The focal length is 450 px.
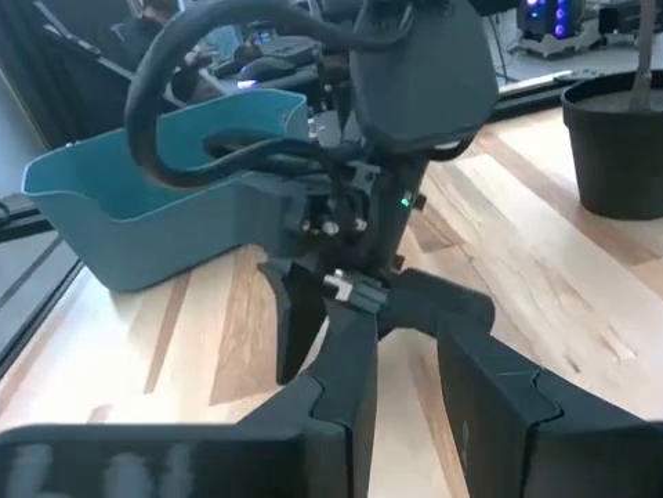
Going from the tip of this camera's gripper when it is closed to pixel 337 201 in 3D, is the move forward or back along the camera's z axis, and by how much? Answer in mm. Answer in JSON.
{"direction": "forward", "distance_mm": 115}

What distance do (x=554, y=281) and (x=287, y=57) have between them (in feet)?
2.734

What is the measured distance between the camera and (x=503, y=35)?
16.138ft

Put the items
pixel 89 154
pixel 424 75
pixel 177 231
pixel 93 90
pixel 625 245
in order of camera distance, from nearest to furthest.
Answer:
1. pixel 424 75
2. pixel 625 245
3. pixel 177 231
4. pixel 89 154
5. pixel 93 90

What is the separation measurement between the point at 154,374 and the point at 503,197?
357mm

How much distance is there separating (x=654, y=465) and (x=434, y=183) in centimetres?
49.4

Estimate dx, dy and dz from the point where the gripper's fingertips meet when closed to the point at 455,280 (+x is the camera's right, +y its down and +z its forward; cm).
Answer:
(8.1, 0.6, 24.5)

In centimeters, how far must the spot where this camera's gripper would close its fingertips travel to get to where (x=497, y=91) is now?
12.8

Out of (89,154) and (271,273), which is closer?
(271,273)

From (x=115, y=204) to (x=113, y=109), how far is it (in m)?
0.144

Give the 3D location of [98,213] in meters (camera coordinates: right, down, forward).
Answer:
(-0.196, -0.030, 0.393)

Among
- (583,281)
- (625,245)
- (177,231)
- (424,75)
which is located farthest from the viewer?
(177,231)

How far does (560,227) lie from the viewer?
38.0 centimetres

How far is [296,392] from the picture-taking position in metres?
0.068

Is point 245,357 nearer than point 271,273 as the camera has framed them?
No

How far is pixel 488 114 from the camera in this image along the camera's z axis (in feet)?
0.615

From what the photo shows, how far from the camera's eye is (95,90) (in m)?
0.591

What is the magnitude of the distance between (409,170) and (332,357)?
19.0cm

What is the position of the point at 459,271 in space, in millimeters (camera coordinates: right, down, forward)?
(105, 19, 361)

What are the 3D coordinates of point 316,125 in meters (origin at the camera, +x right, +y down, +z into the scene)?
(-0.022, -0.201, 0.736)

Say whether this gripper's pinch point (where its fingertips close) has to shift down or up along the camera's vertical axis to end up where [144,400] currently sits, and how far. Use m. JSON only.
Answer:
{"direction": "down", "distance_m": 0.087}

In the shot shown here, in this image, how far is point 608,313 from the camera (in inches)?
11.21

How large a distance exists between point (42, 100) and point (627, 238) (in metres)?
0.662

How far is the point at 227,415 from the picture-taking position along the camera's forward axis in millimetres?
292

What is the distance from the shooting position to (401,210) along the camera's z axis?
0.259m

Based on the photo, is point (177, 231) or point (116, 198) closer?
point (177, 231)

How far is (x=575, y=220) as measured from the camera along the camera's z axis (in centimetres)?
38.3
